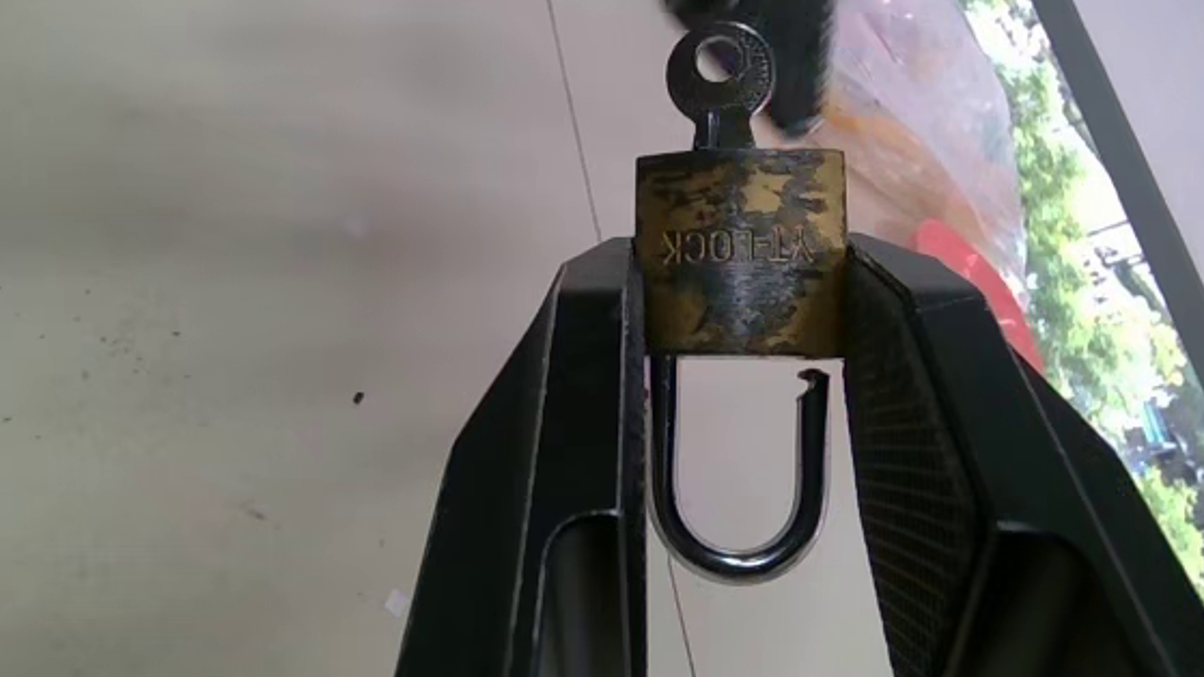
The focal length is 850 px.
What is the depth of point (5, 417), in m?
0.146
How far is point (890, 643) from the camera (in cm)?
7.7
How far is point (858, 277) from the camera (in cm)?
8.8
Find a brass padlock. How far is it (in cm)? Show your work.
Position in the image: (739, 220)
Edge pixels: (638, 190), (843, 190)
Size in pixels = 843 - 638 = 205 px
Actual size ≈ 2.4 cm
Depth = focal length · actual size / size in pixels = 850 · 2.4 / 205 = 10.0 cm
